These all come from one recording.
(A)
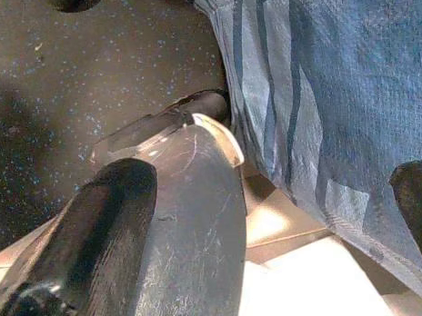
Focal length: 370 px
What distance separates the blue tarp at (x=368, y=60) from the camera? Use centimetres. 17.3
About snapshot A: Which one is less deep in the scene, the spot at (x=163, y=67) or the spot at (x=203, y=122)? spot at (x=203, y=122)
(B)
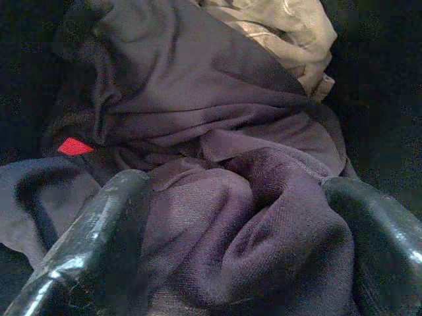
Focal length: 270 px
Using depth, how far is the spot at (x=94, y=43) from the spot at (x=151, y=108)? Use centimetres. 6.8
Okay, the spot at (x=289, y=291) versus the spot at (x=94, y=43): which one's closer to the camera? spot at (x=289, y=291)
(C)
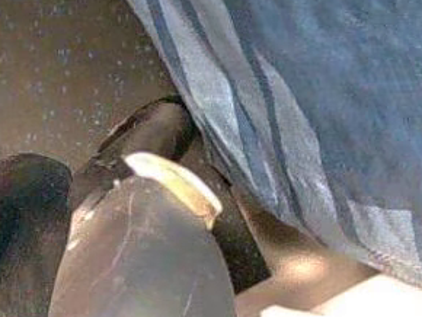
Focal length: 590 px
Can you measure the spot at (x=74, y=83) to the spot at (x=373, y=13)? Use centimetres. 46.9
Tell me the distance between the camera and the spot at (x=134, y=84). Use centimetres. 60.2
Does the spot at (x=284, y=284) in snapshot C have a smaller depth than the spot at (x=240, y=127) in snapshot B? No.
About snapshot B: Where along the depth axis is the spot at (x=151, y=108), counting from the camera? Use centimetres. 18.7
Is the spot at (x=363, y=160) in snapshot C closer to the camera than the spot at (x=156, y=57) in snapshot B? No.
